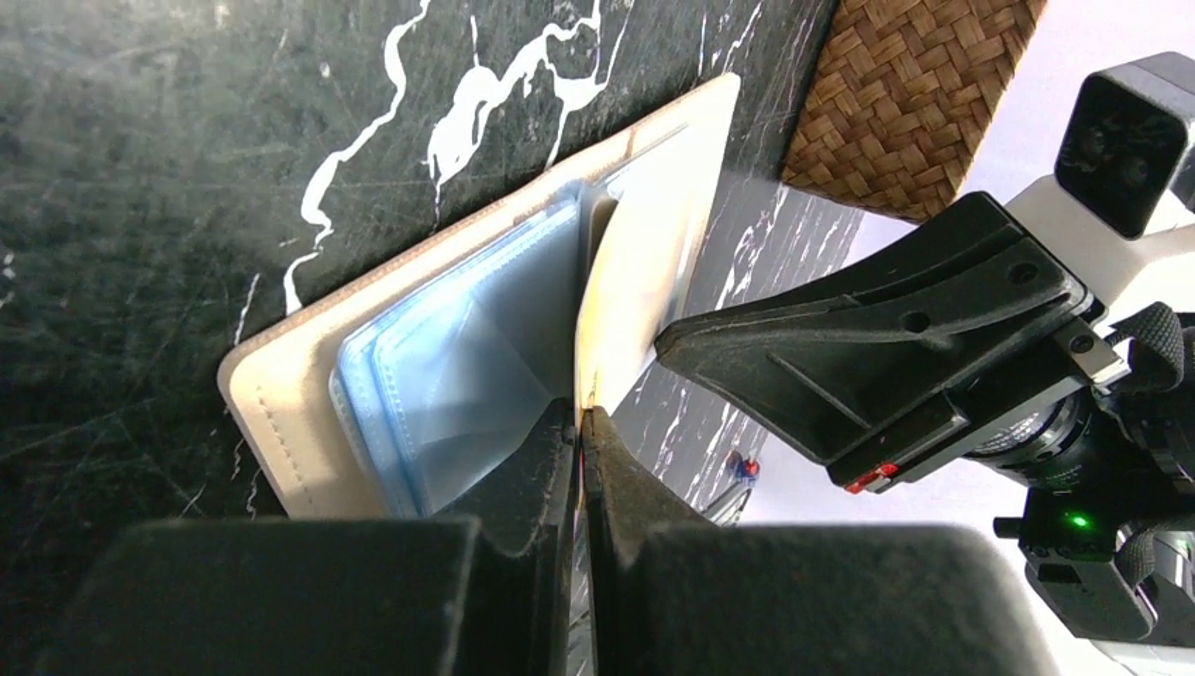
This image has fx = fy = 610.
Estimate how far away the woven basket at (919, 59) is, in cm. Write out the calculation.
Actual size ~ 7.5 cm
Opposite edges: (820, 59), (991, 118)
Apparent size = sqrt((991 - 820)**2 + (118 - 59)**2) = 181 px
Depth = focal length * actual size / apparent size = 610 * 7.5 / 181 = 25.3 cm
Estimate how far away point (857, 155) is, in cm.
27.8
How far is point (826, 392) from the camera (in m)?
0.211
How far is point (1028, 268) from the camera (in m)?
0.185
